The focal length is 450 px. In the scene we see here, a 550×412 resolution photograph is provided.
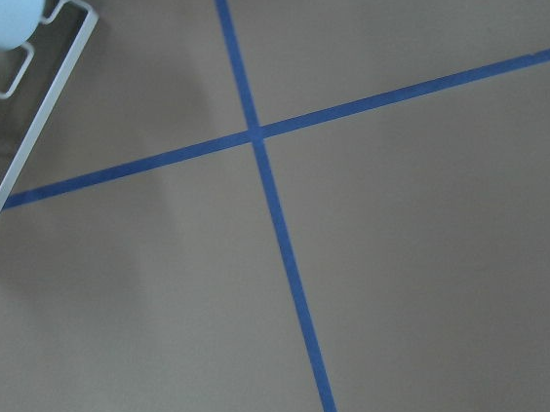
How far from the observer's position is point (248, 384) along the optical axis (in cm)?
40.1

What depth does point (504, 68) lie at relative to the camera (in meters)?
0.40

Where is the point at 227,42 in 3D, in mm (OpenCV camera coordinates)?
(-42, -146, 404)

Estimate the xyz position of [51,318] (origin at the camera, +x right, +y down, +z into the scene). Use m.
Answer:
(-0.196, 0.099, 0.404)

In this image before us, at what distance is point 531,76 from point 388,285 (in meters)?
0.23

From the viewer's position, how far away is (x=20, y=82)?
0.40 meters

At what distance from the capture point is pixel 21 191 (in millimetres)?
403

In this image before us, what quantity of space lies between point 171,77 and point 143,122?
47mm

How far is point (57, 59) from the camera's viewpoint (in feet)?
1.31

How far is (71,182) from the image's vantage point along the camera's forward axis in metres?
0.40

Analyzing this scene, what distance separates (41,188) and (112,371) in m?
0.17

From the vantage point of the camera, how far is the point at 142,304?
40.3 cm

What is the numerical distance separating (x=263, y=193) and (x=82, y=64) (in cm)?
19.7

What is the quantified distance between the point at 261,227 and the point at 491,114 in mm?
229

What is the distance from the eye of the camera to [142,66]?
0.41 meters

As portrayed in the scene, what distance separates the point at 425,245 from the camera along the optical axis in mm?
399

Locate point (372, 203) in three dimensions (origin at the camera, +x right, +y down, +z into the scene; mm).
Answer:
(86, -3, 400)

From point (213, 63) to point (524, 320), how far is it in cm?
35.9
